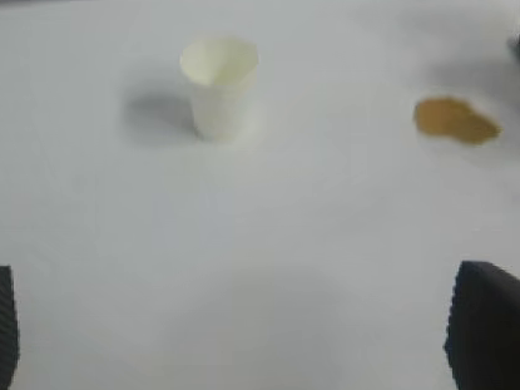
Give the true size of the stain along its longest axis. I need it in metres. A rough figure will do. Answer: Approximately 0.08 m
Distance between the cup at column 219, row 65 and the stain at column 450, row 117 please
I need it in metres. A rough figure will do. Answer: Approximately 0.23 m
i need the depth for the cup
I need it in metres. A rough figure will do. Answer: Approximately 0.59 m
